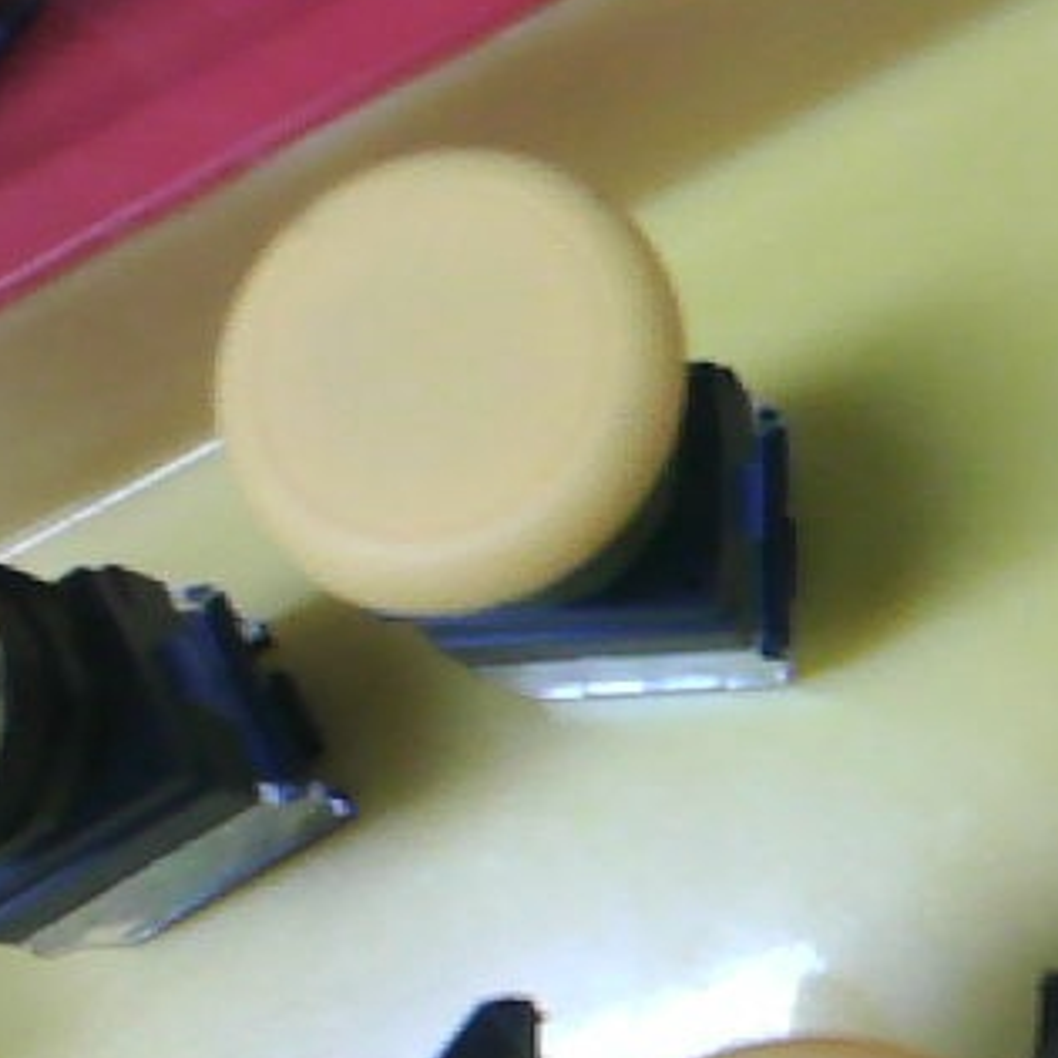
- Not the length, the width: how wide is the yellow button @ (x=448, y=371)? Round it. Tell me briefly.
- Somewhere near 4 cm.
